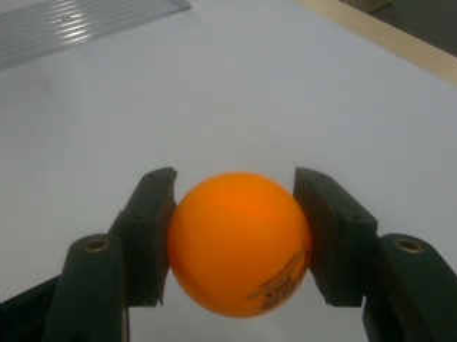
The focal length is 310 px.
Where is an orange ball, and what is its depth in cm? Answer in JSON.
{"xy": [239, 244], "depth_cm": 7.0}
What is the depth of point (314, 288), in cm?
16.5
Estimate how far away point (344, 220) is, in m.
0.070
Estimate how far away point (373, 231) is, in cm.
6.9
